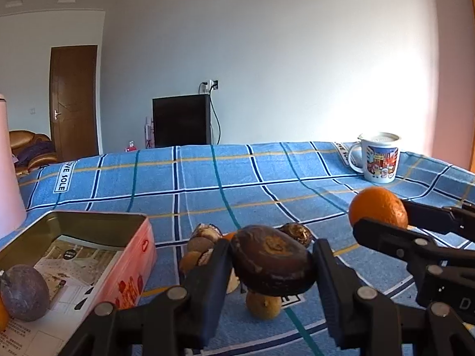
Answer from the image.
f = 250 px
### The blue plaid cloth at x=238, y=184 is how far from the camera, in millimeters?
Roughly 453 mm.

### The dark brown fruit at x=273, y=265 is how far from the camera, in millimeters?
Roughly 100 mm.

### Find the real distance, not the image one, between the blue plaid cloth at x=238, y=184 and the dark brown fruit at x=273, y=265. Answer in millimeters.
approx 359 mm

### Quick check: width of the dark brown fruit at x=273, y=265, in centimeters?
Around 3.5 cm across.

